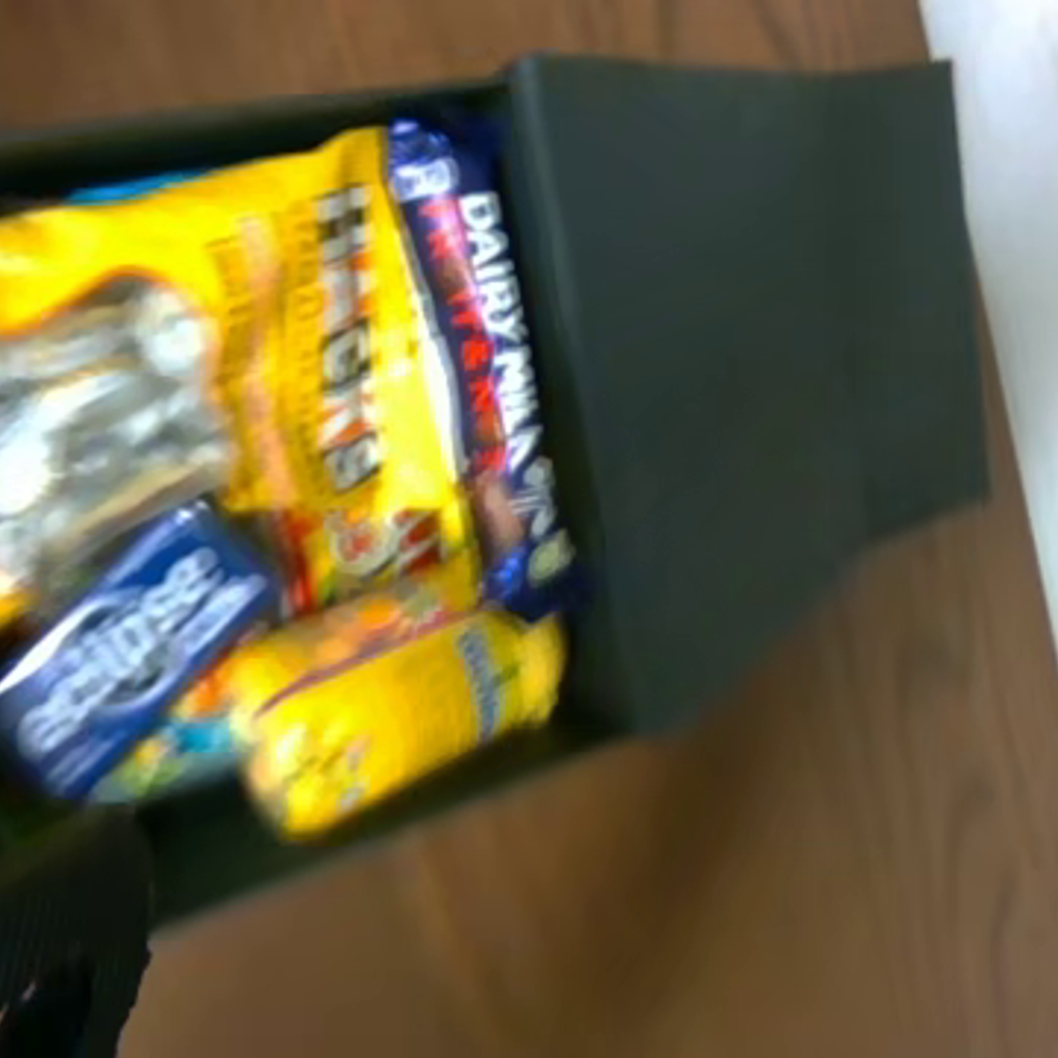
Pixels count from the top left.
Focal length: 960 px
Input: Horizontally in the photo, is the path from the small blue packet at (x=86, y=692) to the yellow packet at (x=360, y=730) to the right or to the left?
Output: right
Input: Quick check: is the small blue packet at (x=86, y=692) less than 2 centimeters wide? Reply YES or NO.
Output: NO.
